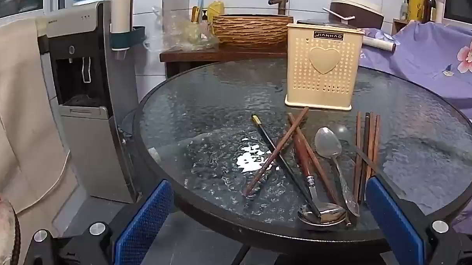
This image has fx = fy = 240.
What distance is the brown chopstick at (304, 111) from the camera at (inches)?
Depth: 16.3in.
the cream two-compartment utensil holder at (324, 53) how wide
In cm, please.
Around 13.1cm, I'd say.
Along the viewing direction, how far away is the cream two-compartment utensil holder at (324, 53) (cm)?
Roughly 41.6cm from the viewpoint.
